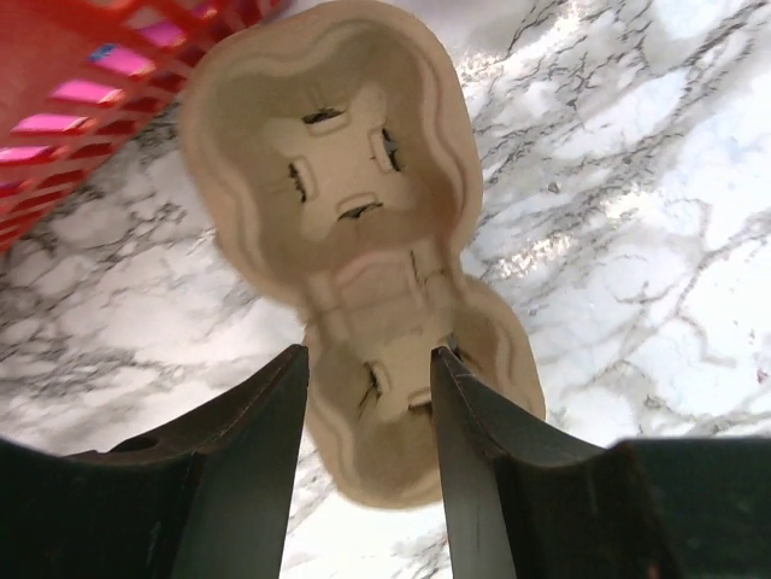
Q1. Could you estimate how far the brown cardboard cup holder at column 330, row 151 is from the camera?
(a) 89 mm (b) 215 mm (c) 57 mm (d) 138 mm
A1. b

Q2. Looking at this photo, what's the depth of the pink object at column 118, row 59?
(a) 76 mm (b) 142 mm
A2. b

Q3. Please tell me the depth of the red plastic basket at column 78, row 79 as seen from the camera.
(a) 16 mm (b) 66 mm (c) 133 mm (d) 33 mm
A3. c

